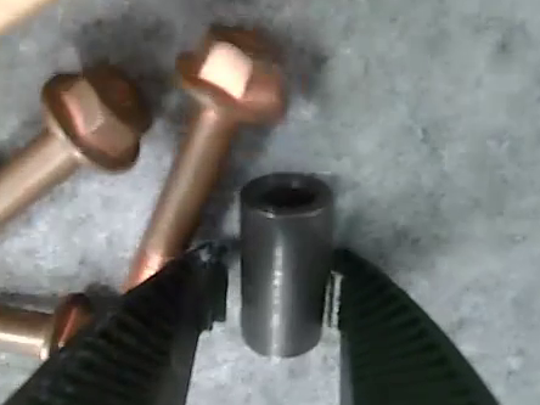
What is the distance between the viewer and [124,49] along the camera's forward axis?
0.099 m

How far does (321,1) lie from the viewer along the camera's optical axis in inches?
3.58

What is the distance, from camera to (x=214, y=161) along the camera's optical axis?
106 mm

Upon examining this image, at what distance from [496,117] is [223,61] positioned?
0.050 m

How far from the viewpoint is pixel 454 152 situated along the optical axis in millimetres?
104

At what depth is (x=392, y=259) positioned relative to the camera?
4.71 inches

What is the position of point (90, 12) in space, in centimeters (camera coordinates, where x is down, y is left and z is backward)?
(-3.3, 3.1, -9.5)

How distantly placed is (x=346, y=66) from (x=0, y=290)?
0.310ft

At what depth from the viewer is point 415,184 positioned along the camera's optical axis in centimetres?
10.9

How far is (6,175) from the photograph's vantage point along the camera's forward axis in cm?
10.8

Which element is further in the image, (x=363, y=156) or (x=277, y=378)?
(x=277, y=378)

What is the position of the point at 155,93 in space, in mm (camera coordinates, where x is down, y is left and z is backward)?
(-21, 22, -103)

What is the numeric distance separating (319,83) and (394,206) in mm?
31

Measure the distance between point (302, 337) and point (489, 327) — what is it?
0.044 metres

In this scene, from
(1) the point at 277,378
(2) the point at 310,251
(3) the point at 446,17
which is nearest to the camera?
(3) the point at 446,17

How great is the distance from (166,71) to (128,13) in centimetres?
1.2

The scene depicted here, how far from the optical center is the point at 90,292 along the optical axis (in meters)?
0.130

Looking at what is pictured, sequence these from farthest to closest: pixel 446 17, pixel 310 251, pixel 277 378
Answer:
pixel 277 378
pixel 310 251
pixel 446 17

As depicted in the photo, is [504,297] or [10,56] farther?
[504,297]

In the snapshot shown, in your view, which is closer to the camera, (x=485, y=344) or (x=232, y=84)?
(x=232, y=84)

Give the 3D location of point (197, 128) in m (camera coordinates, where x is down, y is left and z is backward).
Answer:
(-0.014, 0.014, -0.102)

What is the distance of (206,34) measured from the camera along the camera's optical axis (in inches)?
3.74
